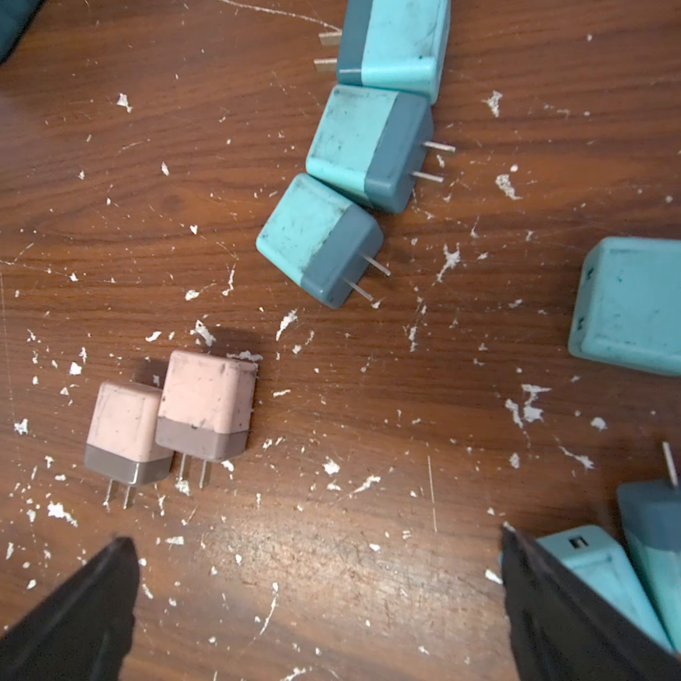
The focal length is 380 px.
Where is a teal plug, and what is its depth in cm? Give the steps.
Pixel: (321, 239)
Endpoints: (274, 210), (364, 270)
Span in pixels = √((364 - 274)² + (270 - 210)²) = 108 px
Real span ≈ 5.0 cm
Depth = focal length · real span / span in pixels = 380 · 5.0 / 108 = 17.6 cm
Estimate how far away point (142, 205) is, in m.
0.242
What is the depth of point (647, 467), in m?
0.148
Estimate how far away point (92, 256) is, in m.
0.254
